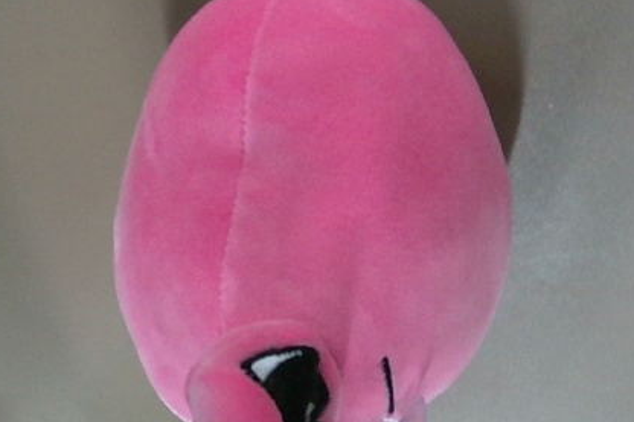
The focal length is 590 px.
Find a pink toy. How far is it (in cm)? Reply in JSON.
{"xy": [311, 229], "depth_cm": 14.9}
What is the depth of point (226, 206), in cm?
15.2
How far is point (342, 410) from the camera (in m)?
0.157
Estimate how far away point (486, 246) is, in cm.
17.7
